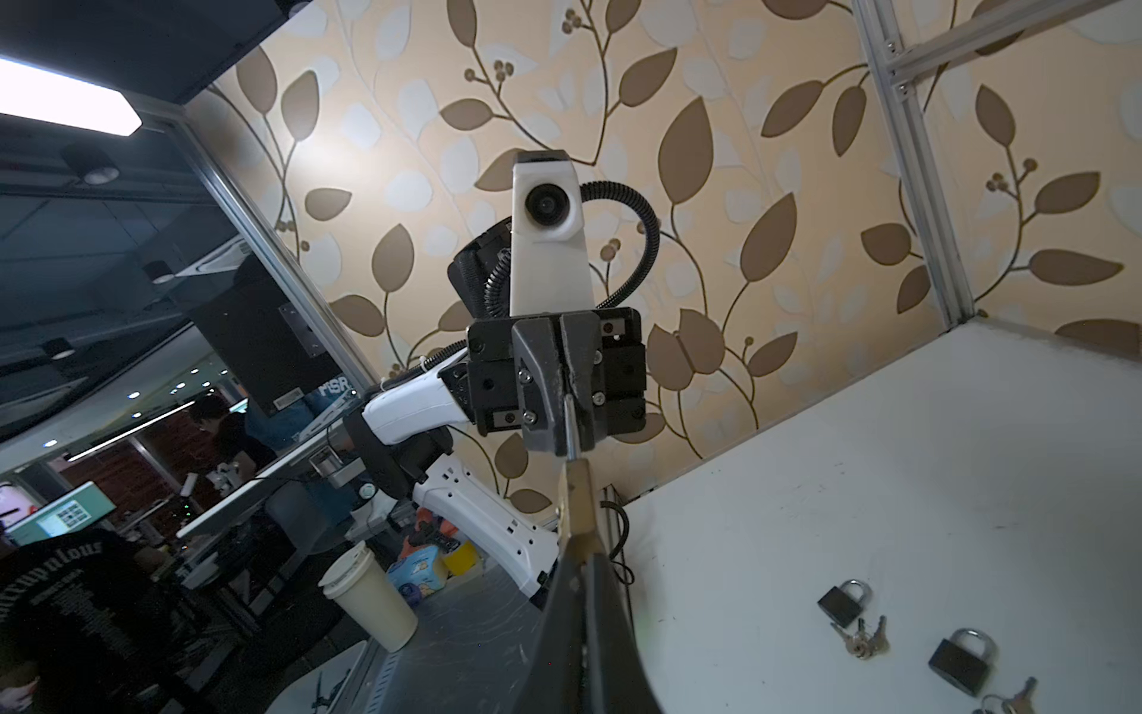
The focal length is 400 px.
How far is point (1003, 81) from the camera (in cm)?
51.7
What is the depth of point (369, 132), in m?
0.666
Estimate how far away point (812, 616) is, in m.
0.448
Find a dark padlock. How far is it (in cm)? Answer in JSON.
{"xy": [842, 608], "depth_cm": 43.1}
